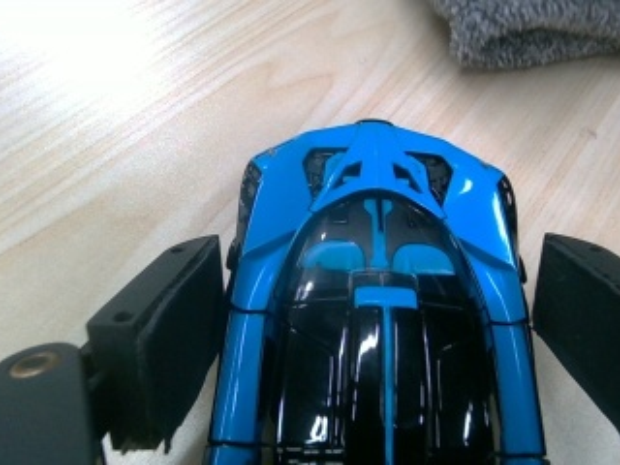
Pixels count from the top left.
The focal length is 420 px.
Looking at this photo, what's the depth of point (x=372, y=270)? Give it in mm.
about 81 millimeters
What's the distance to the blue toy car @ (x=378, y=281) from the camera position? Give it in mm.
about 77 millimeters
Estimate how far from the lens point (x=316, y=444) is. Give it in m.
about 0.065 meters
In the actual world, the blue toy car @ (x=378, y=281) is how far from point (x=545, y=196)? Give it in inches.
about 3.3 inches
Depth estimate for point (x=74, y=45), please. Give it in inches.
about 6.5 inches
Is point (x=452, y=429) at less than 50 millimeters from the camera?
no
